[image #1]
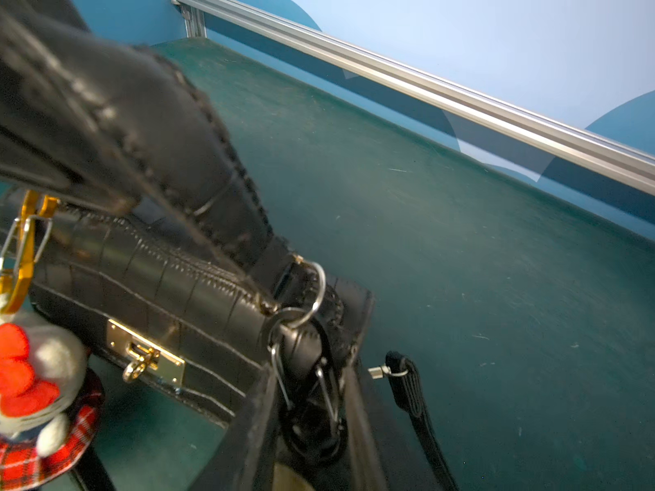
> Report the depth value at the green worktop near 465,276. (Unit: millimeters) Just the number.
325
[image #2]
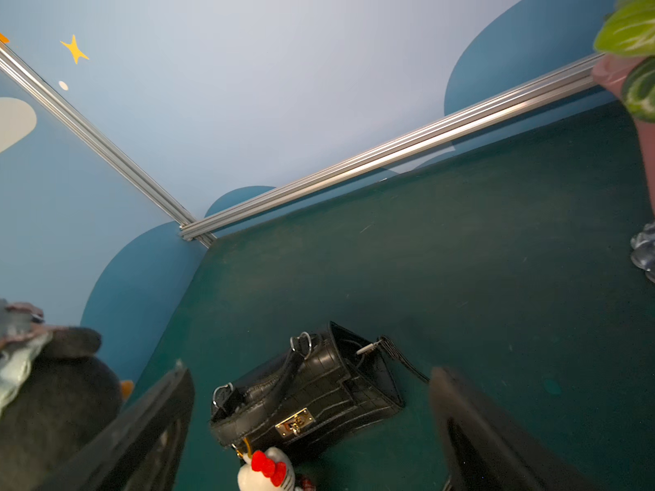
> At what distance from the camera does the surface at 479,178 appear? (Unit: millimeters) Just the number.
505
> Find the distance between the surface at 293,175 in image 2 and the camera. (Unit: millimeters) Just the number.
688
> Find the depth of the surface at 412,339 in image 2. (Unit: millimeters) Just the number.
393
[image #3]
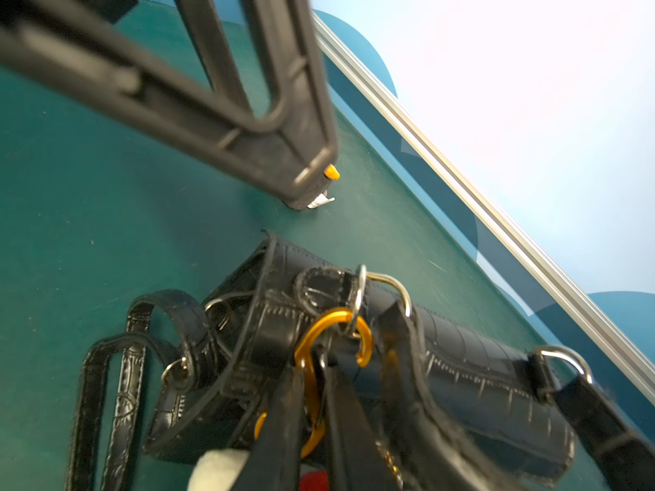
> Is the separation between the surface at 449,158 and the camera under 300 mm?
no
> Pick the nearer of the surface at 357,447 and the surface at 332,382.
surface at 357,447
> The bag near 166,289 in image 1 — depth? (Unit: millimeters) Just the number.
119
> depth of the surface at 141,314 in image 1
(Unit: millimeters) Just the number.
125
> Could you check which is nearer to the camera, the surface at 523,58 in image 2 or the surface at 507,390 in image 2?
surface at 507,390 in image 2
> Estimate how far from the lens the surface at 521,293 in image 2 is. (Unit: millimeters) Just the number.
360
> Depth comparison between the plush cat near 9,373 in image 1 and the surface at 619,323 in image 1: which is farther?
surface at 619,323 in image 1
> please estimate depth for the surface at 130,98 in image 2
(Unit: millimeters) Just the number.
594
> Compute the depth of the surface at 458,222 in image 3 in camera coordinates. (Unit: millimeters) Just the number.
547
